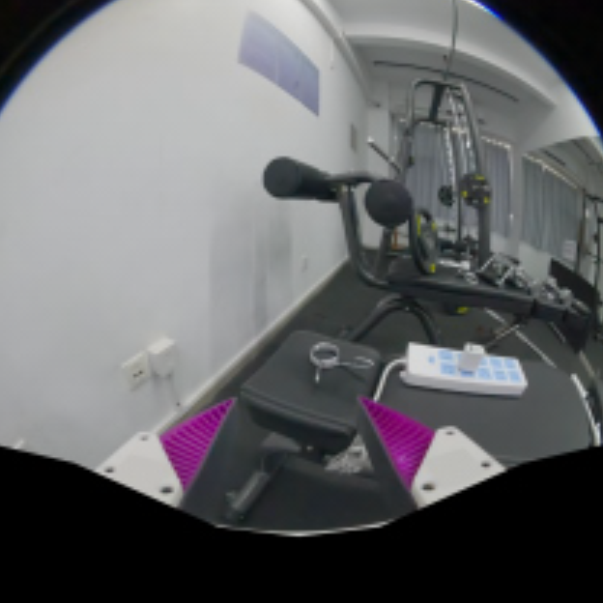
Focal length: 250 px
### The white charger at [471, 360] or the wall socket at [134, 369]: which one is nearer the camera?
The white charger.

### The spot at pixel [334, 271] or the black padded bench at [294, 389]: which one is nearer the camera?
The black padded bench at [294, 389].

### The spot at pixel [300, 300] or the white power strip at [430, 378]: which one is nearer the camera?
The white power strip at [430, 378].

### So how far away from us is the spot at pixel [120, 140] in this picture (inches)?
~16.2 inches.

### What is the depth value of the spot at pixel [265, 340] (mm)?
~1407 millimeters.

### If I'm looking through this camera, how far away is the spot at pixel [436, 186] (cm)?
~351.1 centimeters.

